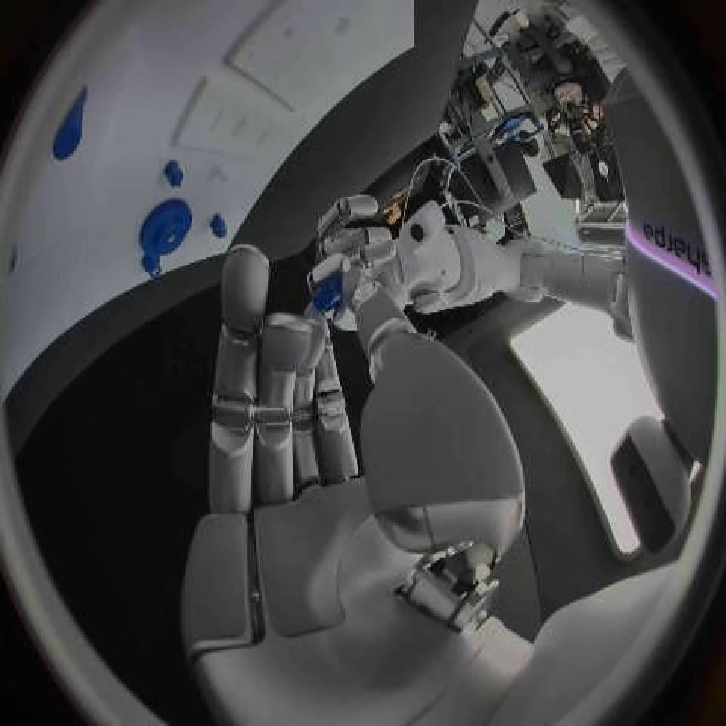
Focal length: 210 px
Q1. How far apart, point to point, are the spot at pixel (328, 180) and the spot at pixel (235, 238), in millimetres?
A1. 225

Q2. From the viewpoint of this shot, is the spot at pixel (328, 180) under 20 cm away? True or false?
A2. false

